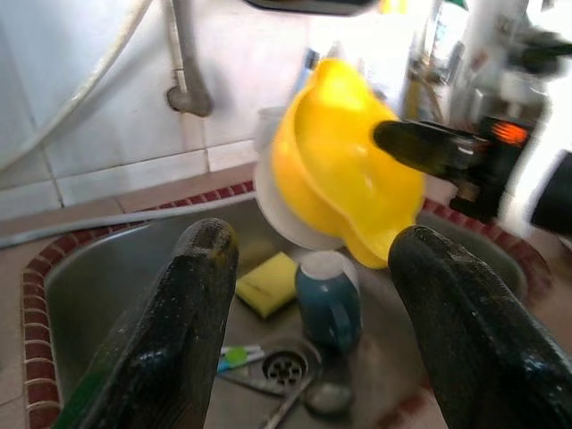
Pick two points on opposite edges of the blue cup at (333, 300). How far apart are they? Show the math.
Physical span: about 7.3 cm
Edges: (298, 305), (359, 298)
Apparent span = sqrt((359 - 298)^2 + (305 - 298)^2) = 61 px
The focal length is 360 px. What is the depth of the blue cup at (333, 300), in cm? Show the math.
Distance = focal length * physical span / apparent span = 360 * 7.3 / 61 = 43.1 cm
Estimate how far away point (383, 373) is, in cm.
41.5
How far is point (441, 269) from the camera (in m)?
0.076
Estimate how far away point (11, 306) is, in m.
0.281
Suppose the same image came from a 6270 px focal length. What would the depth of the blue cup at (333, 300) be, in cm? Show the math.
Distance = focal length * physical span / apparent span = 6270 * 7.3 / 61 = 750.3 cm
